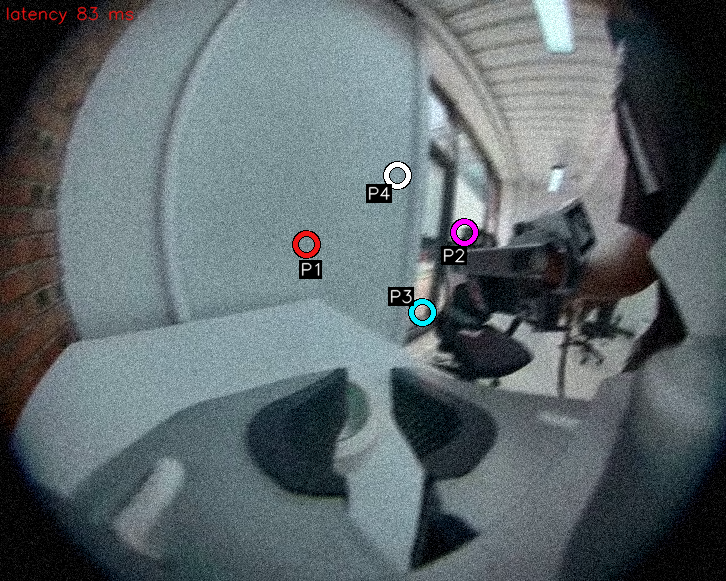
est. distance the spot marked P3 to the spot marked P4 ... 160.1 cm
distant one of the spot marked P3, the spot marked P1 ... the spot marked P3
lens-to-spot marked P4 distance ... 69.0 cm
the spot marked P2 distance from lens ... 98.6 cm
